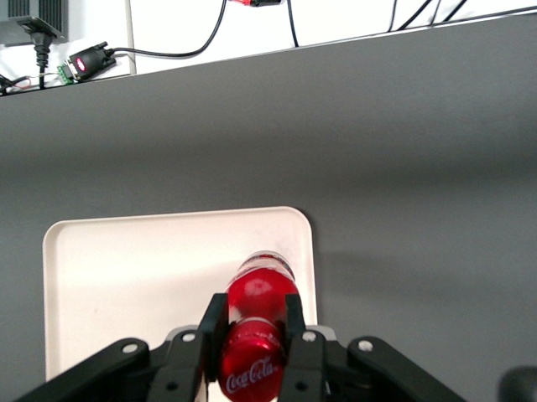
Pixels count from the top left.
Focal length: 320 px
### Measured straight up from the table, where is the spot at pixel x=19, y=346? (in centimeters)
~0.0 cm

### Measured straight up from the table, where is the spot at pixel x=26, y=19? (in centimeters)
~2.6 cm

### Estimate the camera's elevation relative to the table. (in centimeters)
~41.3 cm

